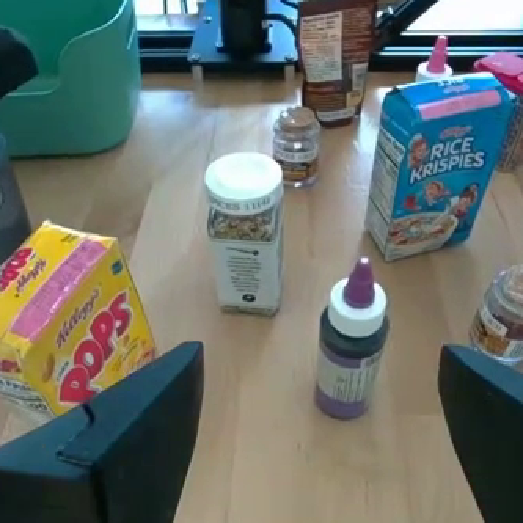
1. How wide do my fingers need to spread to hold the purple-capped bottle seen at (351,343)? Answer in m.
0.03 m
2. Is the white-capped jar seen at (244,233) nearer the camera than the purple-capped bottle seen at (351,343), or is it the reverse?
the purple-capped bottle
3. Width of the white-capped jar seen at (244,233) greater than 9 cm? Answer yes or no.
no
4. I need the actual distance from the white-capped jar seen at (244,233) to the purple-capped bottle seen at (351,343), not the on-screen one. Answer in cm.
9 cm
